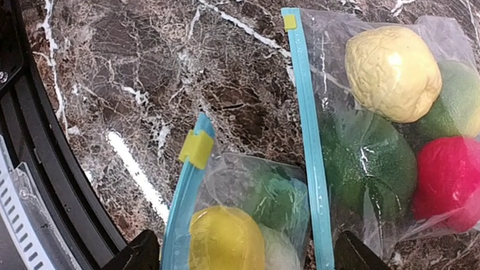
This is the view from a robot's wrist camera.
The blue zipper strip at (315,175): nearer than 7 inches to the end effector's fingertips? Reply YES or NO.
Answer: YES
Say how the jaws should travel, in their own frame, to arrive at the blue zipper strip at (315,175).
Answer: right by 1.8 inches, then down by 1.2 inches, then forward by 3.1 inches
